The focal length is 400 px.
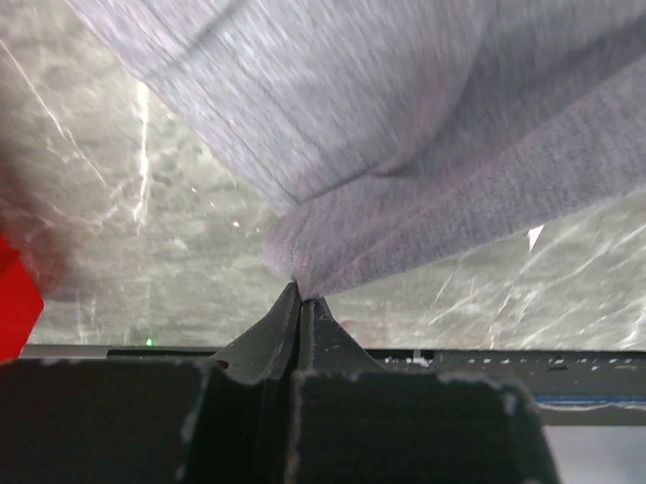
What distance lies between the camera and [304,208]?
0.593 feet

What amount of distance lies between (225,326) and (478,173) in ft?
0.59

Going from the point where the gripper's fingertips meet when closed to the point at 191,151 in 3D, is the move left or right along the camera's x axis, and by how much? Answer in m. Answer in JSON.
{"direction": "left", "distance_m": 0.049}

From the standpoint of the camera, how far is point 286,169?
0.559 feet

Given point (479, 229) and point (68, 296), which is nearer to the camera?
point (479, 229)

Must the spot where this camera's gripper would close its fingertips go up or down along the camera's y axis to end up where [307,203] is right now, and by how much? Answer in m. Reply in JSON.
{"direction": "up", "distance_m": 0.037}

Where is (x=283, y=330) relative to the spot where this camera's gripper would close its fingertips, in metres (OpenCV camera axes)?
(-0.003, 0.003, -0.053)

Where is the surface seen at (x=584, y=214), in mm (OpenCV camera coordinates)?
(124, -14, 185)

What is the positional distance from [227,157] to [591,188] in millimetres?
143

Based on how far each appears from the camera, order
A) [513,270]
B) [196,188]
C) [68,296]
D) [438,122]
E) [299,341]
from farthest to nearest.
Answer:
1. [68,296]
2. [513,270]
3. [196,188]
4. [438,122]
5. [299,341]

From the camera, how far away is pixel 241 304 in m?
0.24

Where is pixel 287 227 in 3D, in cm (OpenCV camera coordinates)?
(-1.6, -0.8, 18.3)

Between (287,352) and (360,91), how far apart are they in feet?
0.34

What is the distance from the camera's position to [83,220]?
19.4cm

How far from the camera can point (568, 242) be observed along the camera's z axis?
0.652ft

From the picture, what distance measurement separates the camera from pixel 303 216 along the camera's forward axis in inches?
7.06

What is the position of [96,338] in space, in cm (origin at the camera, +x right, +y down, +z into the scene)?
(-15.7, 6.6, 27.3)

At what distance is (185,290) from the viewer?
0.763 ft

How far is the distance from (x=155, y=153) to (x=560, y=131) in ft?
0.52

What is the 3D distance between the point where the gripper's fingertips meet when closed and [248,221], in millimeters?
60

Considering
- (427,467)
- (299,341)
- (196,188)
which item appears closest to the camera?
(427,467)

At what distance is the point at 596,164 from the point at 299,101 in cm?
11.1

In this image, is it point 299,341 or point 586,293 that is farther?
point 586,293

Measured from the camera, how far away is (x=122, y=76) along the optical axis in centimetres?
14.2

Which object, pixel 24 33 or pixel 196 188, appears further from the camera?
pixel 196 188

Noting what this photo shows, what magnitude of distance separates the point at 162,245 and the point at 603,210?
21.7 cm

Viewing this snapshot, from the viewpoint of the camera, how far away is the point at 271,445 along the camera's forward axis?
6.1 centimetres
